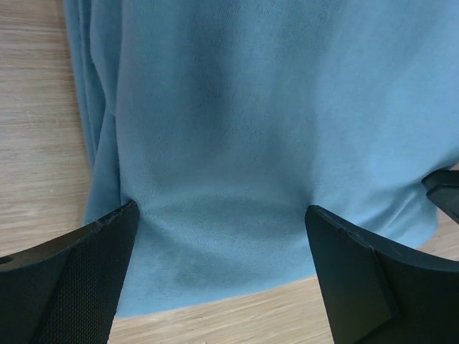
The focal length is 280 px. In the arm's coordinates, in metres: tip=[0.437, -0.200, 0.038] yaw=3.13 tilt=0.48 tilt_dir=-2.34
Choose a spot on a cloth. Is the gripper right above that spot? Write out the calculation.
Cloth: pixel (272, 107)
Spot straight below the gripper: (222, 205)
Error right in the image ~ 0.025 m
Error up in the image ~ 0.051 m
Image right, in the arm's axes = (cos(yaw), sin(yaw)) = (cos(3.13), sin(3.13)) = (-1.000, 0.012)
Image up, in the arm's axes = (-sin(yaw), cos(yaw)) = (-0.012, -1.000)
Move = error right * image right + error up * image up = 0.025 * (-1.000, 0.012) + 0.051 * (-0.012, -1.000) = (-0.026, -0.051) m
New position = tip + move = (0.437, -0.200) + (-0.026, -0.051) = (0.411, -0.251) m
Distance to move = sqrt((-0.026)**2 + (-0.051)**2) = 0.057 m
Lined up (within 0.02 m)? 0.057 >= 0.02, so no
